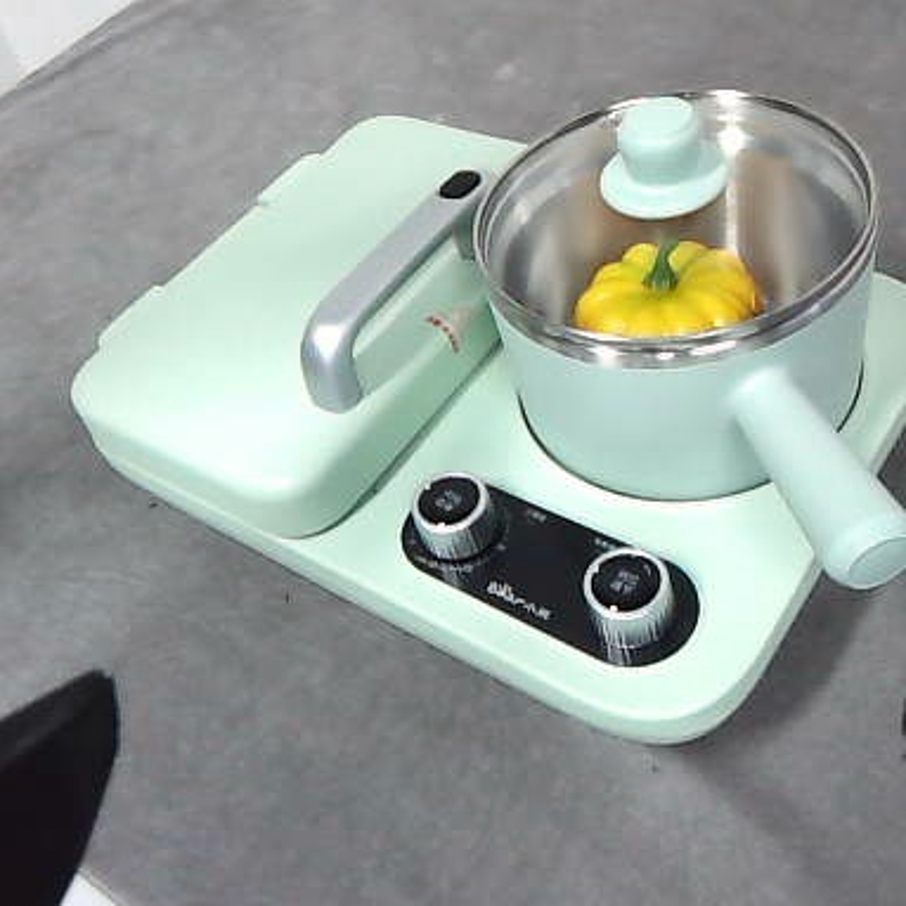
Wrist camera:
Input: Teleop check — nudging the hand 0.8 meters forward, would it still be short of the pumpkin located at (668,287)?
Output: No
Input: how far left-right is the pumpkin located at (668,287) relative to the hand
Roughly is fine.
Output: Right 0.07 meters
